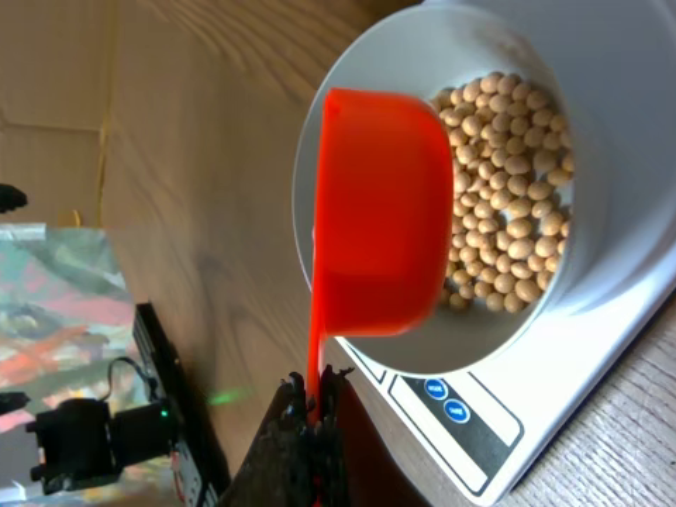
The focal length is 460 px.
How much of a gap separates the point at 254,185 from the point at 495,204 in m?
0.27

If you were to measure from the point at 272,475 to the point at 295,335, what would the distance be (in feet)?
0.98

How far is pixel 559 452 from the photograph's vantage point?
0.20 meters

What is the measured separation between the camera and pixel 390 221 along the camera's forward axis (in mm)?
101

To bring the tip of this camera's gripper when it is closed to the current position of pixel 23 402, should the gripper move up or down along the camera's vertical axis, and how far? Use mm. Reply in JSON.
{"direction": "down", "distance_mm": 28}

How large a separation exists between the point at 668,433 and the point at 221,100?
1.344ft

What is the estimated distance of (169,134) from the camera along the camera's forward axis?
0.55m

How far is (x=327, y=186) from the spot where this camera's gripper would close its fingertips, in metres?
0.05

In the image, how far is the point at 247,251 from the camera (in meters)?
0.41

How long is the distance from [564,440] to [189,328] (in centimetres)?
43.8

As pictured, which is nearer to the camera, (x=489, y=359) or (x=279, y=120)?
(x=489, y=359)

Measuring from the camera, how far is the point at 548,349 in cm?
18.1

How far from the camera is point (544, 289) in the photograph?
156mm

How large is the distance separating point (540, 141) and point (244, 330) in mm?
332

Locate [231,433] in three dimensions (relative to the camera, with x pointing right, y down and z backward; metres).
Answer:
(-0.110, 0.185, -0.464)

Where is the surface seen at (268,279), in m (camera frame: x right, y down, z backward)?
(-0.060, 0.022, -0.388)

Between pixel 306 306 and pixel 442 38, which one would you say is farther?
pixel 306 306

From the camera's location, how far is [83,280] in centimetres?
97.7

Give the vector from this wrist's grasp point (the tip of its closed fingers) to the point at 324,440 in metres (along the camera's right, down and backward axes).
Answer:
(0.006, -0.005, 0.023)

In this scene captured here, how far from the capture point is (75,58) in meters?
0.73

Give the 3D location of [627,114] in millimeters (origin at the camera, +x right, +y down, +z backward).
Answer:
(85, -41, -141)

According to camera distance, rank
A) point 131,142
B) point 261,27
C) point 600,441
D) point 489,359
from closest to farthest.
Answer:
point 489,359 < point 600,441 < point 261,27 < point 131,142

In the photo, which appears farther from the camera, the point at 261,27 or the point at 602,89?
the point at 261,27

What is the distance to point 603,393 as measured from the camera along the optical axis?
0.19m

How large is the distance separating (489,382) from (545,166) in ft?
0.32

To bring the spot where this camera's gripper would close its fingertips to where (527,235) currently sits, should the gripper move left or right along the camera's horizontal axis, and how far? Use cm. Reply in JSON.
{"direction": "right", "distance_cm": 7.1}

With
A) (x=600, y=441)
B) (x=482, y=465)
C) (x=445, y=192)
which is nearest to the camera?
(x=445, y=192)
